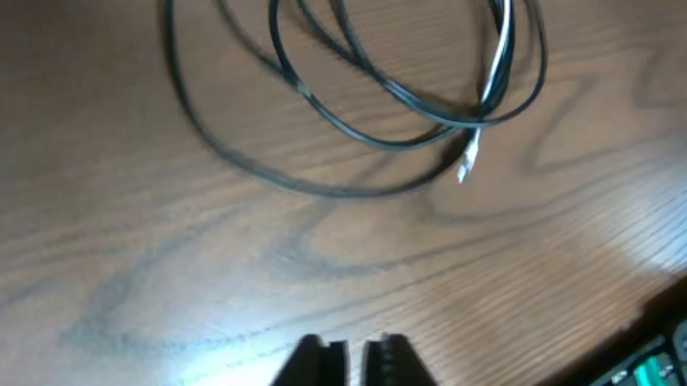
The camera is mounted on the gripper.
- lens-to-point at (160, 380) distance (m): 0.271
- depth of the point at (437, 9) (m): 0.348
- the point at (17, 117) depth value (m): 0.254
